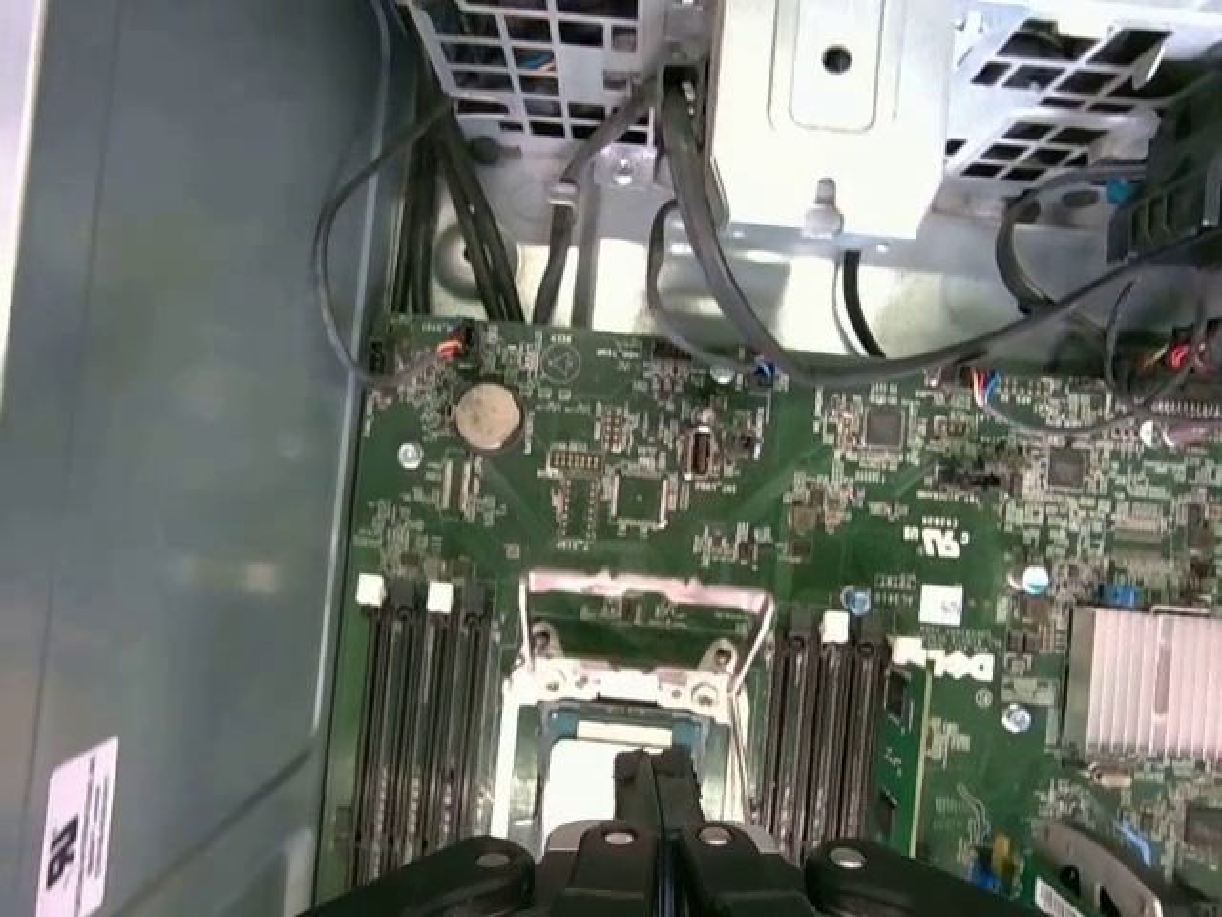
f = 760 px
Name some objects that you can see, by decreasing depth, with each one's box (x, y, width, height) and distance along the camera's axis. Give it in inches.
1. black cable: [407, 141, 32, 174], 9.9 in
2. black cable: [433, 113, 92, 210], 9.7 in
3. black cable: [840, 250, 46, 107], 9.4 in
4. green motherboard: [317, 317, 905, 583], 9.2 in
5. black memory slot: [447, 615, 42, 227], 9.1 in
6. black memory slot: [386, 608, 38, 261], 9.1 in
7. black memory slot: [355, 619, 46, 266], 9.1 in
8. black memory slot: [418, 615, 36, 241], 9.1 in
9. black memory slot: [348, 615, 36, 271], 9.1 in
10. black memory slot: [762, 636, 32, 206], 9.0 in
11. black memory slot: [802, 644, 50, 206], 9.0 in
12. black memory slot: [783, 619, 40, 237], 9.0 in
13. black memory slot: [836, 642, 54, 195], 8.9 in
14. black cable: [311, 99, 140, 289], 8.8 in
15. black cable: [995, 162, 151, 149], 8.8 in
16. silver heat sink: [1064, 608, 158, 152], 8.8 in
17. black cable: [981, 281, 241, 156], 8.7 in
18. black cable: [531, 78, 124, 247], 8.4 in
19. black cable: [661, 88, 530, 300], 6.6 in

